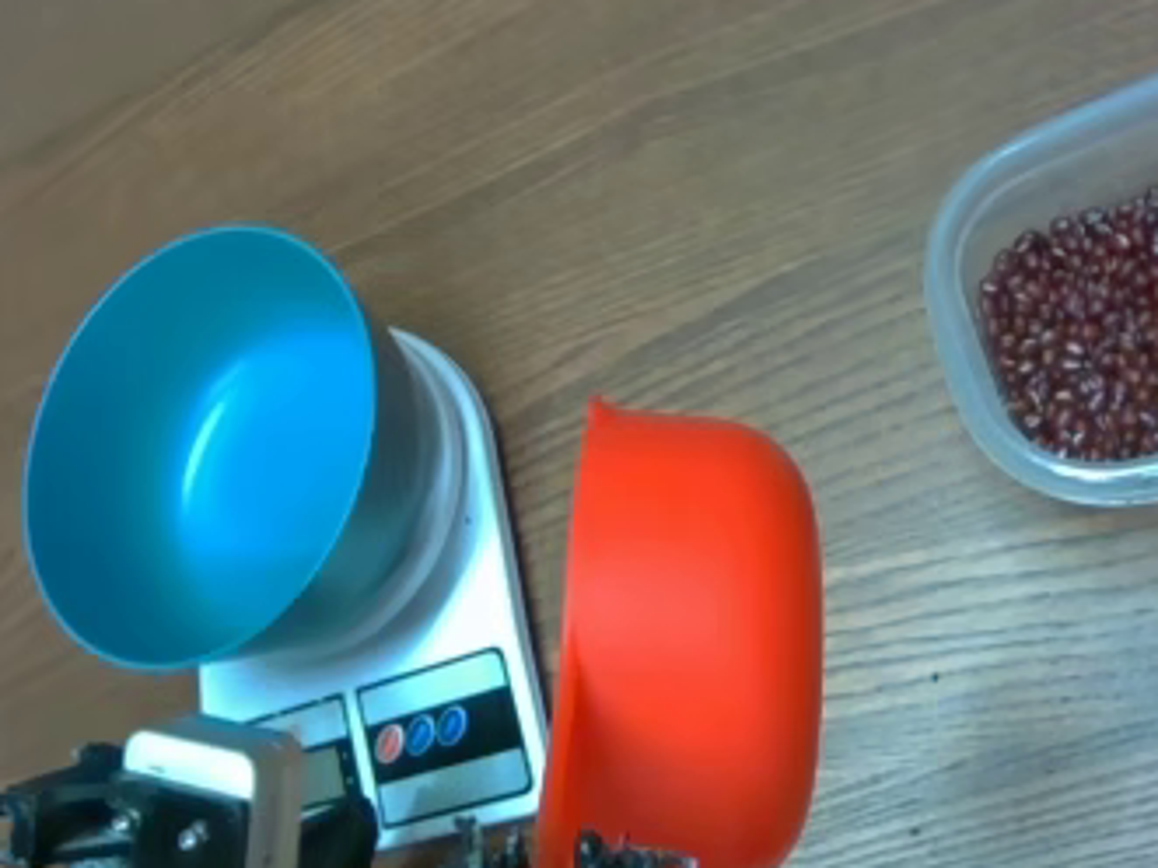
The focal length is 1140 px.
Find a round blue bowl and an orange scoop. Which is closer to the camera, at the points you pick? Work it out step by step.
Round blue bowl: pixel (225, 453), depth ≈ 48.7 cm
Orange scoop: pixel (683, 743), depth ≈ 11.6 cm
Depths: 11.6 < 48.7
Closer to the camera: orange scoop
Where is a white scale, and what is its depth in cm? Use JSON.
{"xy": [404, 698], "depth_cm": 44.5}
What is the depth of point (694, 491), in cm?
12.4
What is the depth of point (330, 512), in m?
0.457
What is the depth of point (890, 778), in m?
0.382
